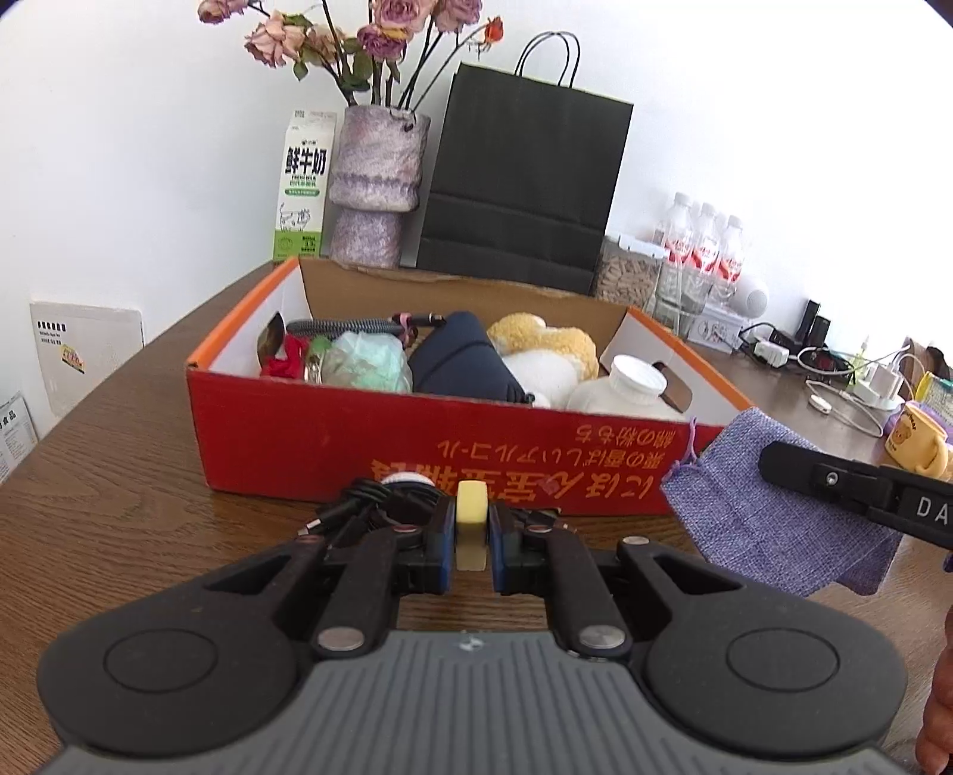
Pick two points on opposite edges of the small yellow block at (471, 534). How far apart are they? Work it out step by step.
True size ≈ 2.7 cm
Edge pixels: (471, 570), (472, 480)
Apparent size = √((472 − 471)² + (570 − 480)²) = 90 px
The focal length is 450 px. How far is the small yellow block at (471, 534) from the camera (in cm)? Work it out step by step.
Distance = focal length × true size ÷ apparent size = 450 × 2.7 ÷ 90 = 13.5 cm
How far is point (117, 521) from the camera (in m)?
0.16
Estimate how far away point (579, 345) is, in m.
0.32
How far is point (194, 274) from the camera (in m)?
0.69
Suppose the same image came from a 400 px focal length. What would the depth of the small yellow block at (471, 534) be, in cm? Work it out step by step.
Distance = focal length × true size ÷ apparent size = 400 × 2.7 ÷ 90 = 12.0 cm
